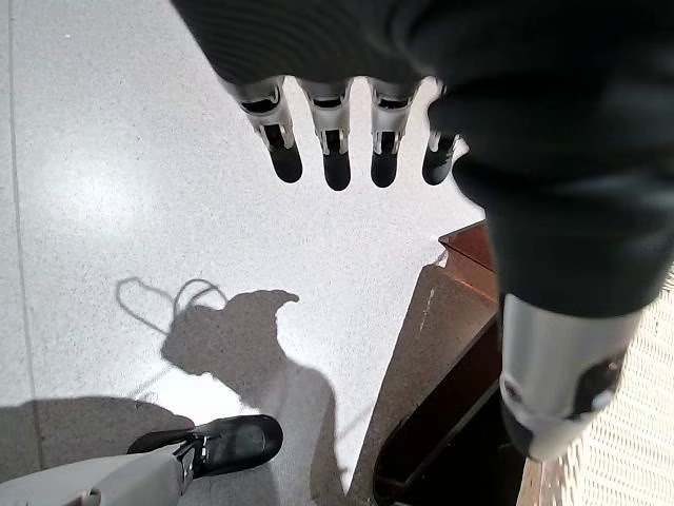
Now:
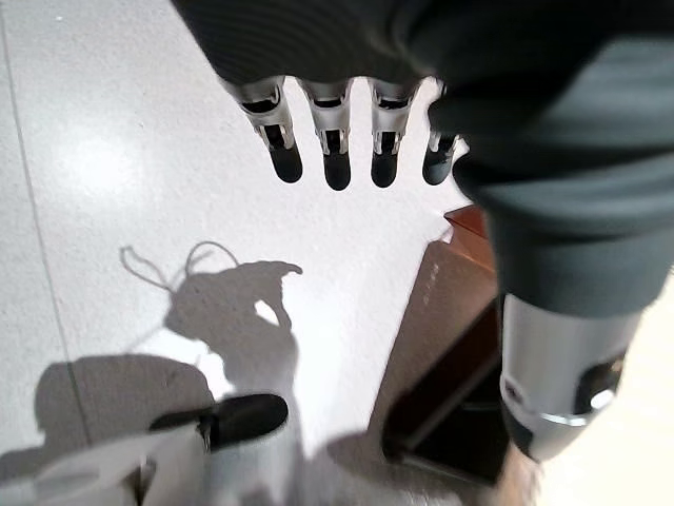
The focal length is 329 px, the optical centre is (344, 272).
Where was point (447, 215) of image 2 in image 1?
[441, 239]
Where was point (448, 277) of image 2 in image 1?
[444, 303]
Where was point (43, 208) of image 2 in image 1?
[27, 212]
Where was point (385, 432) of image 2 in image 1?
[376, 471]
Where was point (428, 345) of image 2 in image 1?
[423, 373]
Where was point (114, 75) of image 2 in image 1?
[116, 90]
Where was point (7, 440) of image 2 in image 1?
out of view
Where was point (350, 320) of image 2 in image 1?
[341, 344]
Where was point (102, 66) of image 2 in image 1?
[105, 82]
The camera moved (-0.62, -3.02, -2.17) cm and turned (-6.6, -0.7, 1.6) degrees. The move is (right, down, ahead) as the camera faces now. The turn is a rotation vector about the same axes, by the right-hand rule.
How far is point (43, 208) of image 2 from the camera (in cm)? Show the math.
Match in image 1: (27, 212)
Lens distortion: small
With the camera's turn undone = (27, 212) rotated by (6.6, 0.7, -1.6) degrees = (24, 182)
Disparity in y = 182 - 208 = -26 px
Pixels from centre = 182 - 272 = -90 px
Depth = (focal length * move down - pixels from centre * move ahead) / disparity = (329 * (-3.02) - (-90) * (-2.17)) / (-26) = (-993.58 - 195.3) / (-26) = -1188.88 / (-26) = 45.7 cm
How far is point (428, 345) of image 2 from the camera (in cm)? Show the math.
Match in image 1: (423, 373)
Lens distortion: small
With the camera's turn undone = (423, 373) rotated by (6.6, 0.7, -1.6) degrees = (427, 331)
Disparity in y = 331 - 345 = -14 px
Pixels from centre = 331 - 272 = 59 px
Depth = (focal length * move down - pixels from centre * move ahead) / disparity = (329 * (-3.02) - 59 * (-2.17)) / (-14) = (-993.58 - (-128.03)) / (-14) = -865.55 / (-14) = 61.8 cm
